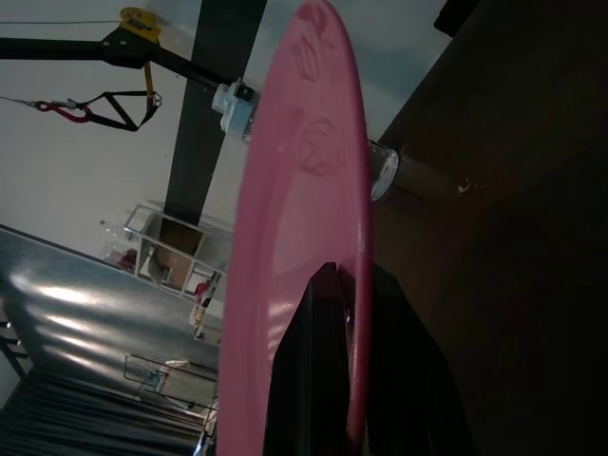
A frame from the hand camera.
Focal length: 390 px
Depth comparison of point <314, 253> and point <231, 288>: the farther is point <231, 288>.
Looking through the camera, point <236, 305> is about 0.226 meters away.
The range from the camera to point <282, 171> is 0.189 meters.
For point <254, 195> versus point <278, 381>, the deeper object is point <254, 195>.
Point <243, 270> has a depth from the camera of 0.225 meters.
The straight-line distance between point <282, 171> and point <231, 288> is 0.086 meters.
